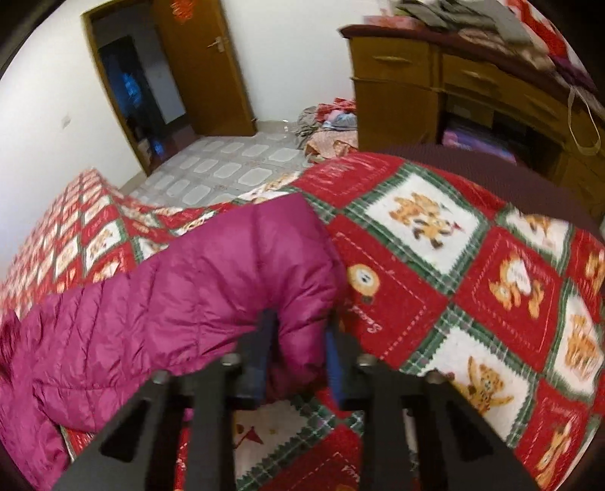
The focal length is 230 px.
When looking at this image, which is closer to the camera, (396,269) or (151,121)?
(396,269)

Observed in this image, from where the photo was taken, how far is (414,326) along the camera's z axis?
4.65 inches

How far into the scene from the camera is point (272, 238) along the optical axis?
128 mm

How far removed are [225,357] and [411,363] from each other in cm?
9.7

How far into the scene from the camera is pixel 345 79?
1.10 m

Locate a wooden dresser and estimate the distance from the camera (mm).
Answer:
(435, 87), 490 mm

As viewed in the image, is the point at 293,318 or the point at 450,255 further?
the point at 450,255

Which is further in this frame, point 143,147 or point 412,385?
point 143,147

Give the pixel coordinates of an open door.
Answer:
(204, 64)

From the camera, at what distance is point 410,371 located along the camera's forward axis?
0.10 m

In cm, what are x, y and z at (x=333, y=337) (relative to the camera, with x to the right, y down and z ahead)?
(1.6, 3.4, 9.4)

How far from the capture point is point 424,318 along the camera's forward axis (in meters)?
0.12

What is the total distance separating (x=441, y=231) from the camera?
0.15 meters

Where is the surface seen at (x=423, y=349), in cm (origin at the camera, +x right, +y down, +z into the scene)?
(7.2, 5.2, 10.9)

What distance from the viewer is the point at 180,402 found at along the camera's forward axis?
6.2 cm

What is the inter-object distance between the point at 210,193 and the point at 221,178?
0.18 meters

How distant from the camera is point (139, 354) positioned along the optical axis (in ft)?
0.40

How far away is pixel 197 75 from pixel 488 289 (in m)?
2.54
